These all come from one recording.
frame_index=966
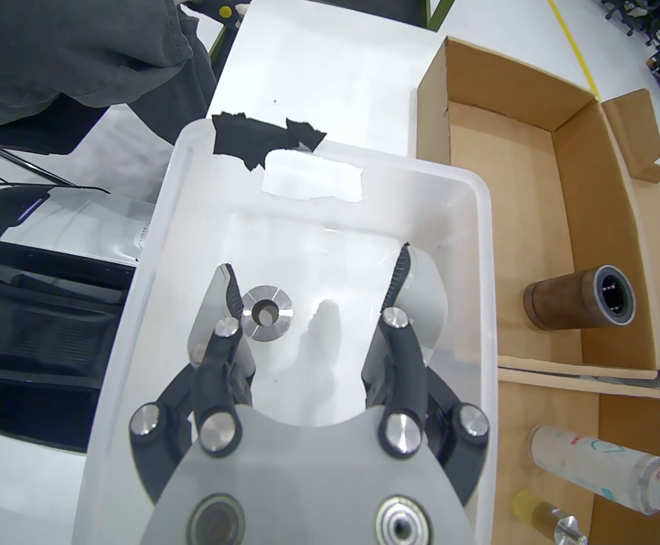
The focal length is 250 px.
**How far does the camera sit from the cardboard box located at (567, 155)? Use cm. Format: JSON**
{"answer_cm": 29.3}

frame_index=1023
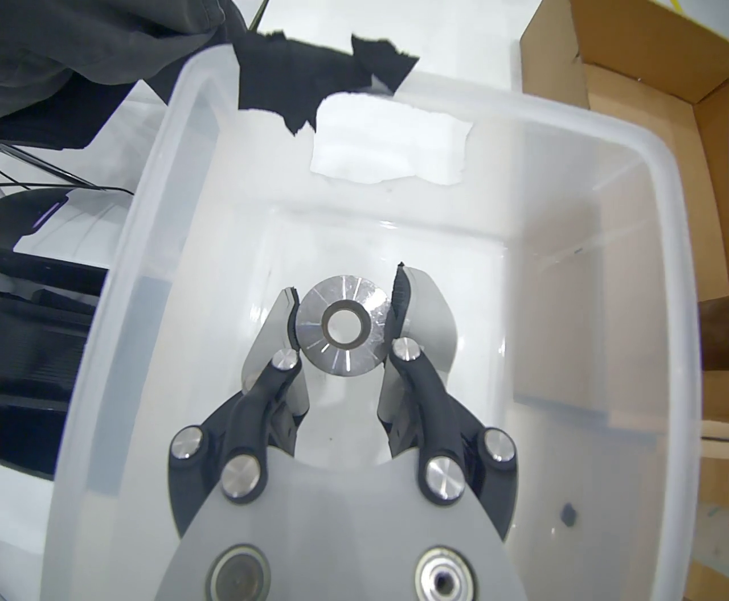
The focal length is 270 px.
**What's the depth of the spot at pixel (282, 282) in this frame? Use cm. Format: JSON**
{"answer_cm": 18.0}

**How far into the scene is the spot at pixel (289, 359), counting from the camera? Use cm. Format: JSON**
{"answer_cm": 8.9}

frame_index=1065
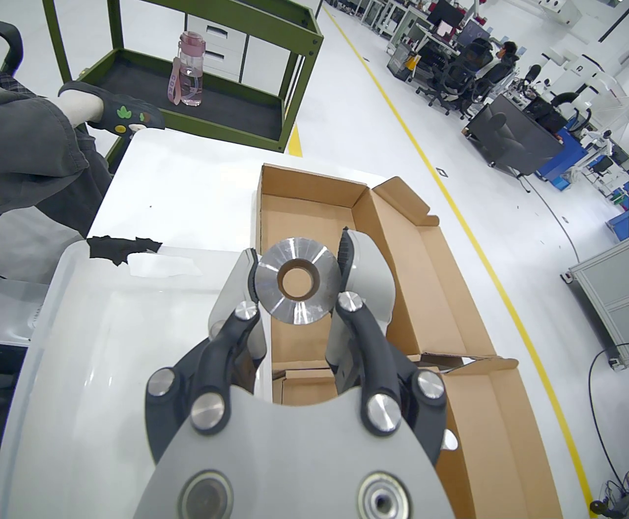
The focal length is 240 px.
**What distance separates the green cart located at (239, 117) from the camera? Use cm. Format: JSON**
{"answer_cm": 88.7}

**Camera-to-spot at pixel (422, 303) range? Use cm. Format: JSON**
{"answer_cm": 37.9}

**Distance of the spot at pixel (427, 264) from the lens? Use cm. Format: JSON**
{"answer_cm": 50.1}

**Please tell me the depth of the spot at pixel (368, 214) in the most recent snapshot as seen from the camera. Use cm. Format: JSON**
{"answer_cm": 45.7}

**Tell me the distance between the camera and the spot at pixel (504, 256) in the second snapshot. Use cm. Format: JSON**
{"answer_cm": 19.0}

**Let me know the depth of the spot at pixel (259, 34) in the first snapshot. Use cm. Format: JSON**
{"answer_cm": 30.0}

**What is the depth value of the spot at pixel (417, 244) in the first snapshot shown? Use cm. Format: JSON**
{"answer_cm": 22.8}

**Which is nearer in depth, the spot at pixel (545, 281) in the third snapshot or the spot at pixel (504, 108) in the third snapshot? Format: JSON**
{"answer": "spot at pixel (545, 281) in the third snapshot"}

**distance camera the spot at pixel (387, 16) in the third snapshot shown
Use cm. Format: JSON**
{"answer_cm": 433.2}

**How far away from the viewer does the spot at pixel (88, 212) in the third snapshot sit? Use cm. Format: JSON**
{"answer_cm": 55.8}

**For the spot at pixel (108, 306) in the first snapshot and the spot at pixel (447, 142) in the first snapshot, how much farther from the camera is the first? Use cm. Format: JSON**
{"answer_cm": 28.5}

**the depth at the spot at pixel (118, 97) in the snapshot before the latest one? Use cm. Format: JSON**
{"answer_cm": 36.0}

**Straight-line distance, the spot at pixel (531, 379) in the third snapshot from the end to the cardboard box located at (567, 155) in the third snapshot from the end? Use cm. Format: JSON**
{"answer_cm": 31.1}

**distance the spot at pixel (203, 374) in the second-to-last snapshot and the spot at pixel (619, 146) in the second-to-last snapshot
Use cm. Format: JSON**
{"answer_cm": 24.1}

